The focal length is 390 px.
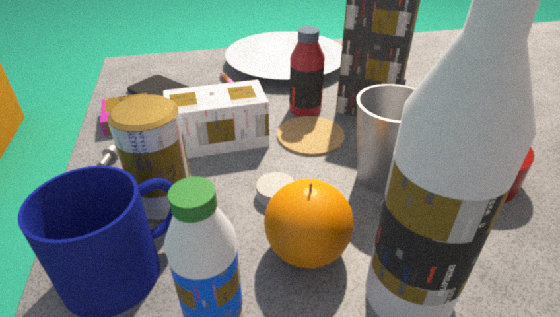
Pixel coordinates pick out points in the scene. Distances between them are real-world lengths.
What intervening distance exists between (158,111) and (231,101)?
13.8cm

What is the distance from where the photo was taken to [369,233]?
412mm

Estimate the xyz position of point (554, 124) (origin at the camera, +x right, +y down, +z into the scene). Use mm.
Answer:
(406, -50, 581)

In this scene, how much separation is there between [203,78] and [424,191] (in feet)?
1.78

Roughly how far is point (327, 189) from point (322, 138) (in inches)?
7.85

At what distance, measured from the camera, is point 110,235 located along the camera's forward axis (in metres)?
0.29

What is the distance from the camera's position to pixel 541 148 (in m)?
0.53

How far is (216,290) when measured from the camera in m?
0.28

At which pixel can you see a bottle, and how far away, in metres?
[203,251], 0.256 metres

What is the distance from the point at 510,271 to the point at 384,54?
302mm

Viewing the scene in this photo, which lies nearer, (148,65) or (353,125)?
(353,125)

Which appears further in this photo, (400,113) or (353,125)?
(353,125)

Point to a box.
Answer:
(222, 117)

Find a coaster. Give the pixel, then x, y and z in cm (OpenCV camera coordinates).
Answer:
(310, 135), at (4.3, -3.2, 55.1)

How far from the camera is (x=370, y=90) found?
17.64 inches

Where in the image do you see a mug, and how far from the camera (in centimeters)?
[102, 255], 29.6 centimeters

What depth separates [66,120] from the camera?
173.7 centimetres

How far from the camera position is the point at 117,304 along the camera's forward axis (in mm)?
332

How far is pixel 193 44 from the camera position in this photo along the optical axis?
2.45 metres

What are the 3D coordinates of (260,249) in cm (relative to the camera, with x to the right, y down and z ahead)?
(-2.0, 9.2, 39.4)

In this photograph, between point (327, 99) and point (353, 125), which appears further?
point (327, 99)
